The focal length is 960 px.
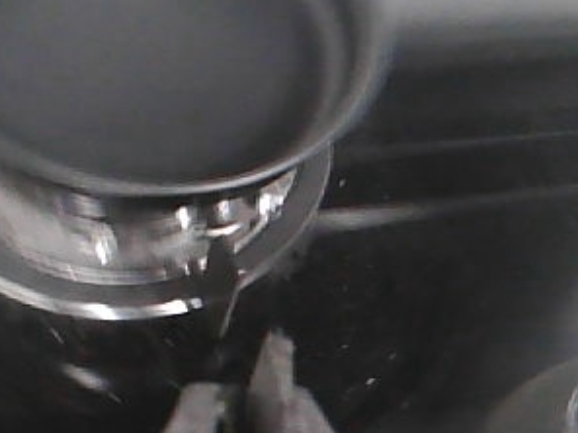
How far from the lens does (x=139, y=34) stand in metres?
0.351

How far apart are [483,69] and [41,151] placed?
243 millimetres

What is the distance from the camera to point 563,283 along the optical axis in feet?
1.327

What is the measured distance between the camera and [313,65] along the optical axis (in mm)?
357

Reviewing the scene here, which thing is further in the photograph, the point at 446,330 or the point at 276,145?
the point at 446,330

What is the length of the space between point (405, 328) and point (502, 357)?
4.0 cm

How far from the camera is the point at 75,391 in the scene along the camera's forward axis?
1.104 ft

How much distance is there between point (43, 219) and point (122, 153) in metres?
0.069

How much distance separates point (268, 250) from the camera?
0.379 metres

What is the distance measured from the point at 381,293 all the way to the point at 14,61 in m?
0.167

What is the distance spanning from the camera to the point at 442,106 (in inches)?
17.66

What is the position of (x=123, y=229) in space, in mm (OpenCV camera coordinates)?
(-63, 5, 361)

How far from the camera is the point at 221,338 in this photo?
36.1 centimetres

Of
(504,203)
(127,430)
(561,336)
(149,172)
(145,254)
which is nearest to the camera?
(149,172)

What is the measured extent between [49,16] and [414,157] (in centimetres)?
17.1

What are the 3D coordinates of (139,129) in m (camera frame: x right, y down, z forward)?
(-0.050, -0.029, 0.318)

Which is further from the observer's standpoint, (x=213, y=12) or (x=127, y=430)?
(x=213, y=12)

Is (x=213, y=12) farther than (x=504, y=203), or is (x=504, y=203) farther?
(x=504, y=203)

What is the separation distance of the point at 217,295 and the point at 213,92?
0.252 feet

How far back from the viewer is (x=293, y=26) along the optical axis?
373 millimetres

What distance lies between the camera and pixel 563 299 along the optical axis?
400mm

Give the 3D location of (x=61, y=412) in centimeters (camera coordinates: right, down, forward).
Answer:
(-8.0, 6.9, 33.1)

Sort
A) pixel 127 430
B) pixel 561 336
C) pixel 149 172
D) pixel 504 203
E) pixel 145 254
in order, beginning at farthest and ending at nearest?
pixel 504 203 > pixel 561 336 > pixel 145 254 > pixel 127 430 > pixel 149 172
